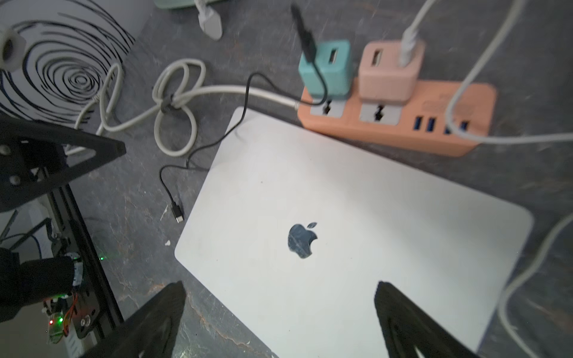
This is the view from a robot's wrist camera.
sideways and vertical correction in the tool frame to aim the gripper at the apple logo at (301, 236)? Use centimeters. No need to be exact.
The alignment correction needed for the apple logo at (301, 236) in the end effector's frame is 2 centimeters to the right and 6 centimeters down.

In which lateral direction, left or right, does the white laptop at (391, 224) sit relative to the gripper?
Should be right.

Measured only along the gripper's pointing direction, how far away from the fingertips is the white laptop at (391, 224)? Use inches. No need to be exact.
Around 3 inches forward.

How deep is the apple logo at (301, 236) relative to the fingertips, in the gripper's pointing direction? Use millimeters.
That'd be 101 millimeters.

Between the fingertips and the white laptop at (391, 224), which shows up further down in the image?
The fingertips are further down in the image.

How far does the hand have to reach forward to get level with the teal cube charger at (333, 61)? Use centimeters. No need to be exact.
It's 12 centimeters.

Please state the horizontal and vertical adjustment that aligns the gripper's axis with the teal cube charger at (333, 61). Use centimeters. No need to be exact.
Go 4 centimeters to the right and 9 centimeters up.

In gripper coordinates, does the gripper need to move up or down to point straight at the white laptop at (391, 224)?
For pointing at the white laptop at (391, 224), the required vertical shift in the gripper's own frame is down.

